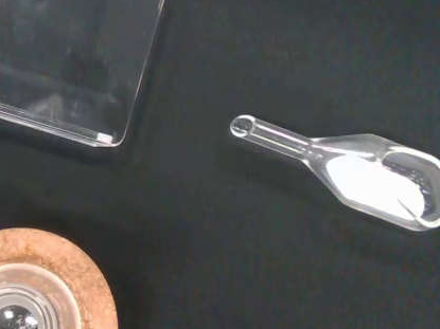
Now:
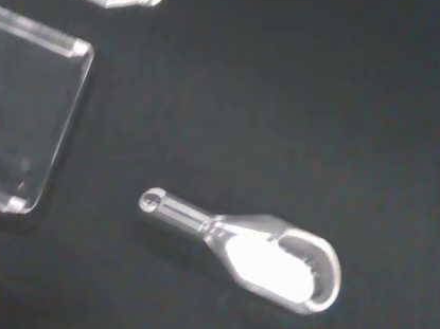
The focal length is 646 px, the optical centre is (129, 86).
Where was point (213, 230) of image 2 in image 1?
[311, 152]
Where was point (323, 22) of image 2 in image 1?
out of view
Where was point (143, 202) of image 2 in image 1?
[234, 128]
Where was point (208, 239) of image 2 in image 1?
[307, 161]
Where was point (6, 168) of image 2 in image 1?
[91, 105]
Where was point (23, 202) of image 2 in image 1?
[111, 136]
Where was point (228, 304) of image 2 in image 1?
[331, 225]
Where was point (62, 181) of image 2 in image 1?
[147, 113]
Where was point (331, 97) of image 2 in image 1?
[432, 2]
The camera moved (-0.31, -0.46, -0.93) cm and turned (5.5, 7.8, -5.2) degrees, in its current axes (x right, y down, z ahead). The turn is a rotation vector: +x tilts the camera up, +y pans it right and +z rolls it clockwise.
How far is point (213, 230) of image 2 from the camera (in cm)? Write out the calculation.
Match in image 1: (311, 152)
Lens distortion: small
With the camera's turn undone = (311, 152) rotated by (-5.5, -7.8, 5.2) degrees = (212, 225)
Shift in y = 225 - 230 = -5 px, too small to triangulate
Depth by eye ≈ 32.7 cm
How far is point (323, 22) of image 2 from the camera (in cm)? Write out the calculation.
Match in image 1: out of view, so can't triangulate
Depth by eye ≈ 40.7 cm
